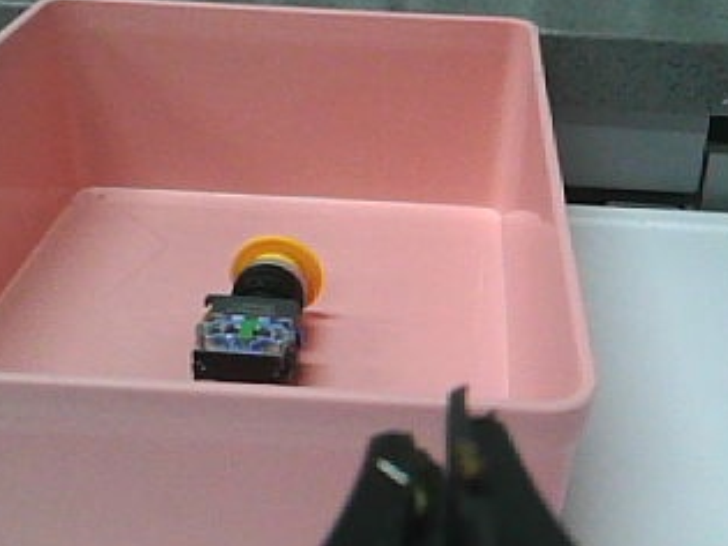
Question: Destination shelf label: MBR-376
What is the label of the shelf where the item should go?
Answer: The item should go to the shelf labelled MBR-376.

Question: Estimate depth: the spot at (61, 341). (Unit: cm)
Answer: 47.7 cm

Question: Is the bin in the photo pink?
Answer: Yes, it's pink.

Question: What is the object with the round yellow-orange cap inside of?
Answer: It is inside the pink bin.

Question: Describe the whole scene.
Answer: A pink plastic bin sits on a pale surface, holding a single black device with a round yellow-orange cap and a green part. The dark tips of a gripper show at the bottom of the view, out of focus. Behind the bin is a grey speckled surface.

